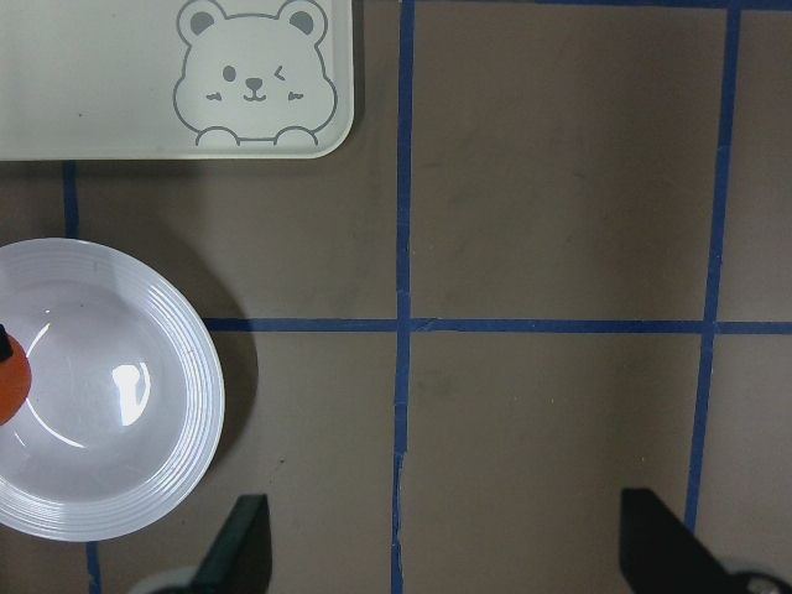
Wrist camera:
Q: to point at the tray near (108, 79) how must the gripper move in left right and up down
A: I'd say 0.218 m left and 0.183 m up.
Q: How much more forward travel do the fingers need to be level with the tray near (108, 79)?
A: 0.267 m from the fingertips.
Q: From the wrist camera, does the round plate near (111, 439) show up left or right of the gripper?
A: For the round plate, it's left.
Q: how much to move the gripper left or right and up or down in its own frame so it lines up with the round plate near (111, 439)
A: Shift 0.233 m left and 0.083 m down.
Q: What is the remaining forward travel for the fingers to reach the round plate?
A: Around 0.273 m forward.
